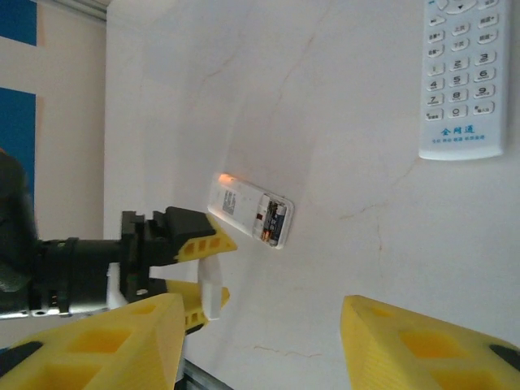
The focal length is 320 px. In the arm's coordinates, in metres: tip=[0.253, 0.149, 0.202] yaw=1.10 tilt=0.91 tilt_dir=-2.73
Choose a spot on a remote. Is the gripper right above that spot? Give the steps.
Remote: pixel (466, 32)
Going straight down, the gripper lands at: (449, 253)
Gap right in the picture: about 0.020 m
Gap up in the picture: about 0.145 m
Picture right, in the arm's axes = (cos(yaw), sin(yaw)) = (cos(1.10), sin(1.10)) = (0.454, 0.891)
Picture up, in the arm's axes = (-sin(yaw), cos(yaw)) = (-0.891, 0.454)
Move = gap right * picture right + gap up * picture up = 0.020 * (0.454, 0.891) + 0.145 * (-0.891, 0.454) = (-0.120, 0.084) m
Goal = tip + move = (0.253, 0.149) + (-0.120, 0.084) = (0.133, 0.233) m
Length of the move = sqrt((-0.120)^2 + 0.084^2) = 0.146 m
Lined up (within 0.02 m)? 0.146 >= 0.02, so no
